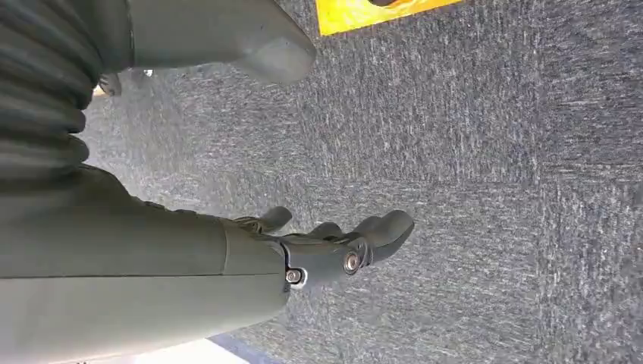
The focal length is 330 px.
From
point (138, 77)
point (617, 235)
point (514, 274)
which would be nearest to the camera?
point (617, 235)

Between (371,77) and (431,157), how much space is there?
195 millimetres

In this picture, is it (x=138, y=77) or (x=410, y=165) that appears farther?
(x=138, y=77)

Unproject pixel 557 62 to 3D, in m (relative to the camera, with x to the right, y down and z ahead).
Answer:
(0.340, -0.176, 0.468)

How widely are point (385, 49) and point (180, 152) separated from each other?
80.7 centimetres

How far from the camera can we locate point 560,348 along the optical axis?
23.29 inches

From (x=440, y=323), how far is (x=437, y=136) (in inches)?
16.55

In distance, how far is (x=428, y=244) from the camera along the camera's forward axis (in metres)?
0.69

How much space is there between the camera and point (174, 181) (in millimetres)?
1207

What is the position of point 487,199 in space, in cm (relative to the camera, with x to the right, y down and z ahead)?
(29.6, 2.6, 58.5)

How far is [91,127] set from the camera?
152.0 centimetres

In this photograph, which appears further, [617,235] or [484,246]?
[484,246]

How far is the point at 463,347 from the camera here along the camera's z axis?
711mm

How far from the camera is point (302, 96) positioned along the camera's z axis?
2.482ft

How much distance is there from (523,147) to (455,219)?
0.589 feet

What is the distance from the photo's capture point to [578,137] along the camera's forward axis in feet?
1.57

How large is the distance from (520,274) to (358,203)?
0.34 m

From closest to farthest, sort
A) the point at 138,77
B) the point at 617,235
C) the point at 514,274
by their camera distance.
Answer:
the point at 617,235, the point at 514,274, the point at 138,77

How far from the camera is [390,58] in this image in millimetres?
610

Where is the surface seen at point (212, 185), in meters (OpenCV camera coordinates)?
(-0.357, 0.003, 1.072)

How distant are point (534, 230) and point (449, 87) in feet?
0.93

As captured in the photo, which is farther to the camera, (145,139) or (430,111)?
(145,139)

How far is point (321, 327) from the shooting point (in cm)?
97.6
